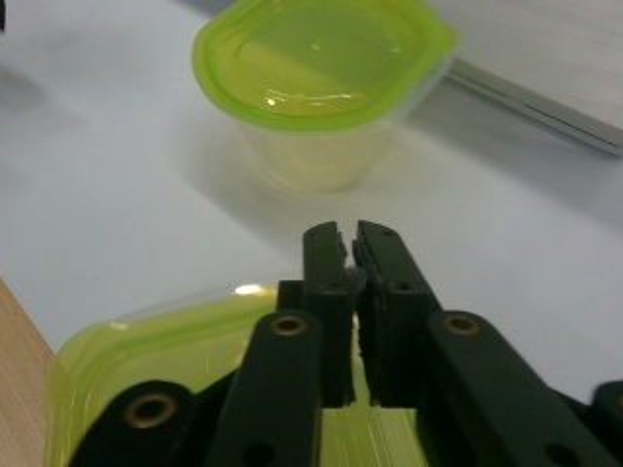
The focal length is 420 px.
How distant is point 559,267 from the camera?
18.4 centimetres

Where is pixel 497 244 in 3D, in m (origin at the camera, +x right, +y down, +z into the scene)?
(0.085, 0.005, 0.192)

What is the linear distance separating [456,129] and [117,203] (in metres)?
0.188

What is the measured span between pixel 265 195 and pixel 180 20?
0.575ft

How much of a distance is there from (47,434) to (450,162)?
230 millimetres

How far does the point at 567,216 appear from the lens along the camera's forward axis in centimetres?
19.5

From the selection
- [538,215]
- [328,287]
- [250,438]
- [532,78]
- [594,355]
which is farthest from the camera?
[532,78]

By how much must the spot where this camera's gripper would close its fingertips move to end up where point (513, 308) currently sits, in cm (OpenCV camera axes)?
(7.6, 2.5, 6.5)

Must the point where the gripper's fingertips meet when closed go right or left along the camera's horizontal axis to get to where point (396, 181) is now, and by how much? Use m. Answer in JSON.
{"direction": "right", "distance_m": 0.034}

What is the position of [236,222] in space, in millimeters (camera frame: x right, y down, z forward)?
(-38, -5, 214)

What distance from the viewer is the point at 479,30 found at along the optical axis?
0.793 ft

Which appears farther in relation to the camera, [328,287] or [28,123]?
[28,123]

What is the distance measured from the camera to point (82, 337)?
0.193 metres

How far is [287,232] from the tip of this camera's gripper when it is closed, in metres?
0.098

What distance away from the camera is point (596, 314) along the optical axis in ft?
0.565

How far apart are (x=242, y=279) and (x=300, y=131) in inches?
3.02

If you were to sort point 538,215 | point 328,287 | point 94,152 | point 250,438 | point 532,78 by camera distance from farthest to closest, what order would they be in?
point 94,152 → point 532,78 → point 538,215 → point 328,287 → point 250,438

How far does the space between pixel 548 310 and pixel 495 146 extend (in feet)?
0.291

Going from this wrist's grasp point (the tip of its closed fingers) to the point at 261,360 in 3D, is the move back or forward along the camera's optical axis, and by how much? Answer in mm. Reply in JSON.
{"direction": "back", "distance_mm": 49}

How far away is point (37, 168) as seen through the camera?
249mm

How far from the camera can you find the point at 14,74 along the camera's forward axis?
29.5 cm

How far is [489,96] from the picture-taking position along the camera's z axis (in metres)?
0.233

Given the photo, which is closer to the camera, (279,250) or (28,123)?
(279,250)

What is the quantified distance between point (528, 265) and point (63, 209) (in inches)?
9.41

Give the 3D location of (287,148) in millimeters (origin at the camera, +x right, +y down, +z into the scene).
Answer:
(-13, -47, 234)

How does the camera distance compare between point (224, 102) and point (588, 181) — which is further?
point (588, 181)

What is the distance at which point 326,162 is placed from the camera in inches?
8.90
